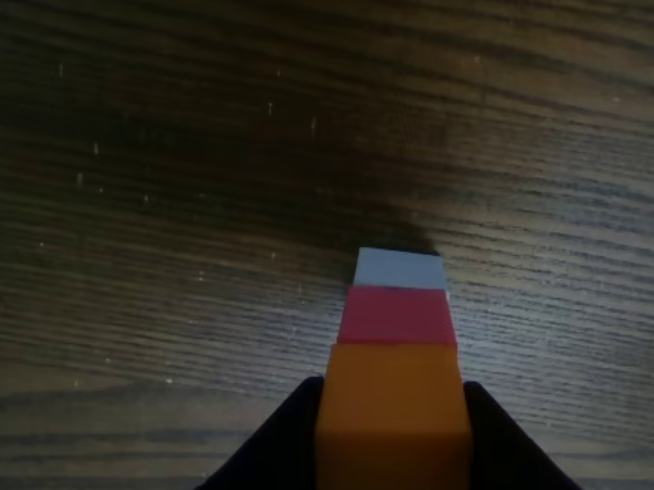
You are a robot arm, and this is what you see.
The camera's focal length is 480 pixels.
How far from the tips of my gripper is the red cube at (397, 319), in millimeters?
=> 19 millimeters
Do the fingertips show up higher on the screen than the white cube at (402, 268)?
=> no
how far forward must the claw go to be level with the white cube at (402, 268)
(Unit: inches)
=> 1.9 inches
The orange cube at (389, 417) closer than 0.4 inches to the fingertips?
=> no
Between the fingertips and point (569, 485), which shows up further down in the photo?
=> point (569, 485)
